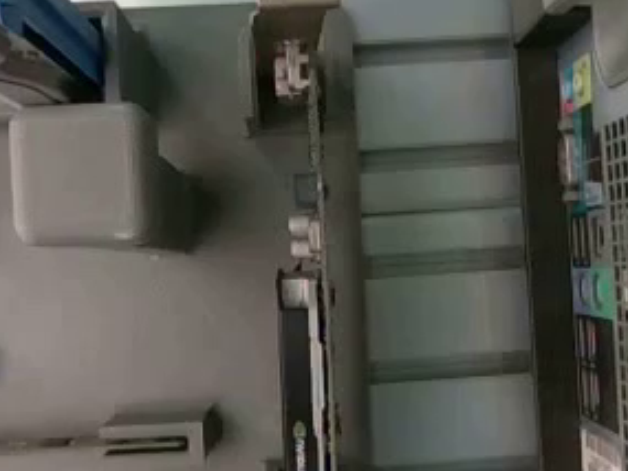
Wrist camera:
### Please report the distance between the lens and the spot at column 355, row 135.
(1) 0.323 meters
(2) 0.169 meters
1

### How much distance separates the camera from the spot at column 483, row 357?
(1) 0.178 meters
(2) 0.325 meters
2

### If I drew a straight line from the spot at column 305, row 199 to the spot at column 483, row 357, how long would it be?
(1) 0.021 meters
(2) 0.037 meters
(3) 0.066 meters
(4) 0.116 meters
4

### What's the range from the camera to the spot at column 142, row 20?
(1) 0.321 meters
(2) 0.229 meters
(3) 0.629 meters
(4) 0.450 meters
1

